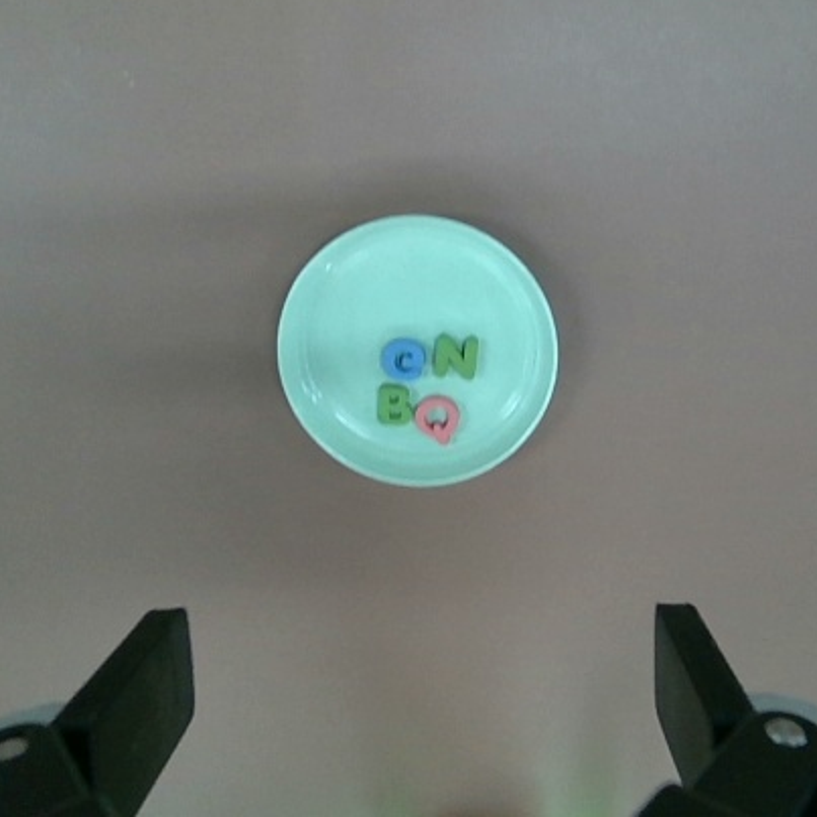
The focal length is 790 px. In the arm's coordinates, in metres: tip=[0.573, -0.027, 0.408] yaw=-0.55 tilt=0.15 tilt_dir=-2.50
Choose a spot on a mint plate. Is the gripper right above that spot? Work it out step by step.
Mint plate: at (410, 280)
Where the gripper would land: (486, 271)
Offset right in the image ≈ -0.056 m
Offset up in the image ≈ -0.007 m
Image right, in the arm's axes = (cos(yaw), sin(yaw)) = (cos(-0.55), sin(-0.55)) = (0.853, -0.523)
Image up, in the arm's axes = (-sin(yaw), cos(yaw)) = (0.523, 0.853)
Move = offset right · image right + offset up · image up = -0.056 · (0.853, -0.523) + (-0.007) · (0.523, 0.853) = (-0.051, 0.023) m
New position = tip + move = (0.573, -0.027) + (-0.051, 0.023) = (0.522, -0.004) m
Length of the move = √((-0.051)² + 0.023²) = 0.056 m
Lined up (within 0.02 m)? 0.056 ≥ 0.02, so no
